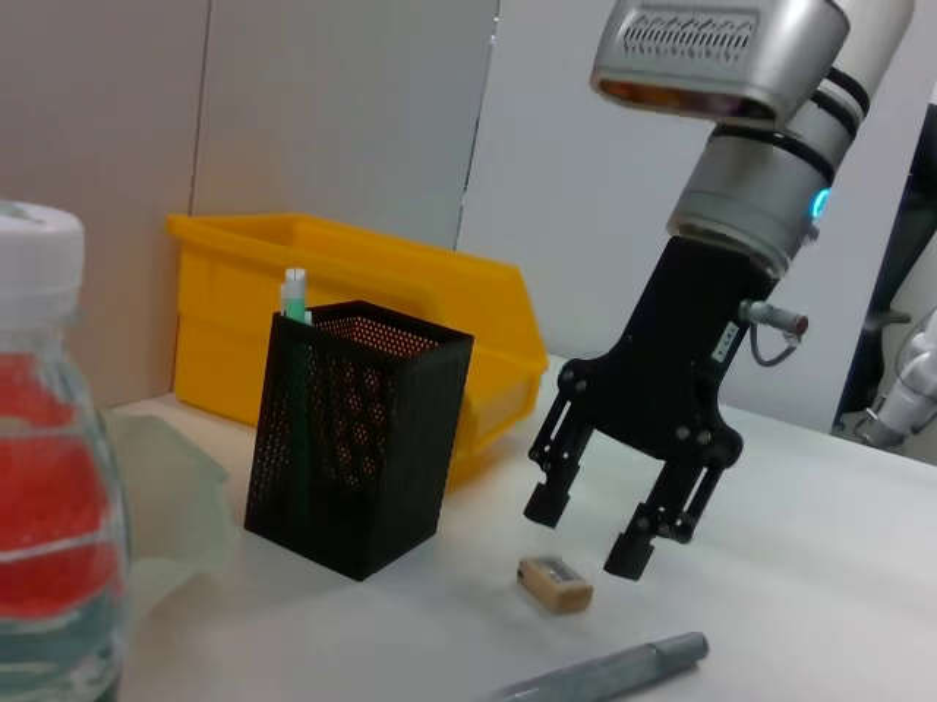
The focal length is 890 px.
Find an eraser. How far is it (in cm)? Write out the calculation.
Location: (555, 581)
Opposite edges: (523, 559), (583, 608)
Apparent size = sqrt((583 - 523)**2 + (608 - 559)**2) = 77 px
Real size ~ 3.5 cm
Distance from the camera = focal length * real size / apparent size = 890 * 3.5 / 77 = 40.5 cm
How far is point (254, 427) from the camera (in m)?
0.56
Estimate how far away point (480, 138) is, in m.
0.92
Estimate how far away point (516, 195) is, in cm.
91.3
